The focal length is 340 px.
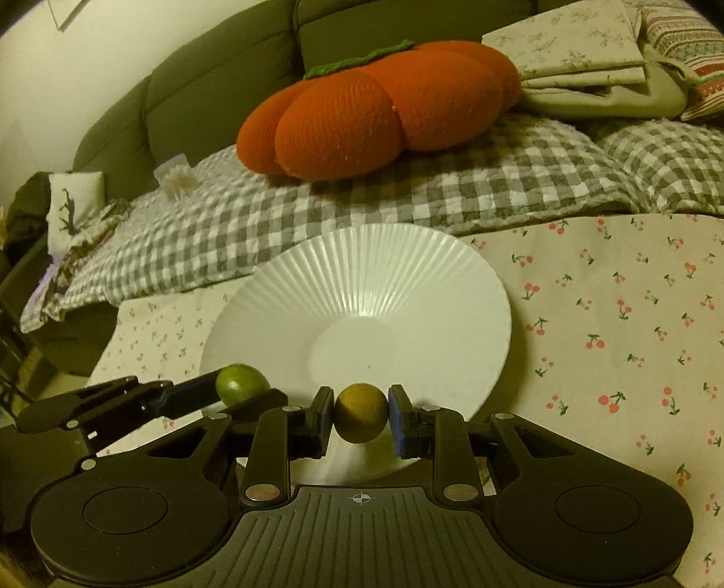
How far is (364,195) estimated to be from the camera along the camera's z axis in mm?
323

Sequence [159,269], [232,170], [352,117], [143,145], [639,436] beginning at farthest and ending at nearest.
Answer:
[143,145]
[232,170]
[159,269]
[352,117]
[639,436]

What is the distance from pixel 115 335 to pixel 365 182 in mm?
418

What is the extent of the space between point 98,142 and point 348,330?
134.7 centimetres

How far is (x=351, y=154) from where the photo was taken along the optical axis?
0.925 feet

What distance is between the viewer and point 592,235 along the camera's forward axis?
227 millimetres

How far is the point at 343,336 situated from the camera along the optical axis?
0.253 m

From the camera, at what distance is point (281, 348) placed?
250mm

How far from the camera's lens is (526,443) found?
7.7 cm

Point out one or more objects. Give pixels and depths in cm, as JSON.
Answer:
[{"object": "dull olive-brown round fruit", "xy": [360, 412], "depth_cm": 12.5}, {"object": "ribbed white plate", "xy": [384, 281], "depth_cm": 26.2}]

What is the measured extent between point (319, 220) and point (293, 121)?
0.346 feet

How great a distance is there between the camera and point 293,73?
2.228ft

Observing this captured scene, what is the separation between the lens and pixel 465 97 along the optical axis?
250 mm

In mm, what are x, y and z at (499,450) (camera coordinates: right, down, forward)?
(35, 35, 76)

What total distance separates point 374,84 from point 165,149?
0.911 meters

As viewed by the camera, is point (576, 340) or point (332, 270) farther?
point (332, 270)

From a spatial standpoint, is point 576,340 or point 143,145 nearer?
point 576,340

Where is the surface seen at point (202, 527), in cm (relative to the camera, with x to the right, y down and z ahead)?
(-2.7, 3.6, 4.4)
